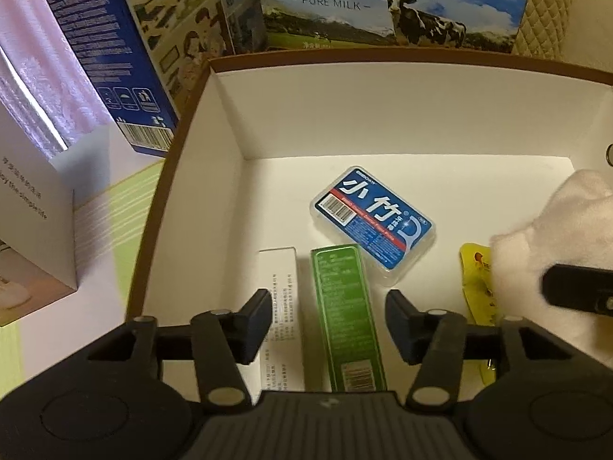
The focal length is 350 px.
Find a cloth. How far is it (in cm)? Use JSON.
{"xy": [568, 252], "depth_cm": 12.7}
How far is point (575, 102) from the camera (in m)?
0.238
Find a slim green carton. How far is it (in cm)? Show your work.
Position in the image: (346, 313)
Edge pixels: (319, 325), (372, 315)
Size in the image = √((372 − 319)² + (325 − 315)²) = 54 px
Real size ≈ 3.0 cm
Depth = focal length × real size / size in the image = 350 × 3.0 / 54 = 19.4 cm
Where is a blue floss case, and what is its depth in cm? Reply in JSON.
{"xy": [372, 222], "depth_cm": 24.6}
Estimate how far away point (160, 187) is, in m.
0.175
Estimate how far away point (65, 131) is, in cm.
103.1
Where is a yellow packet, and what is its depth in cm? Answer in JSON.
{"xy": [475, 276], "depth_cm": 23.8}
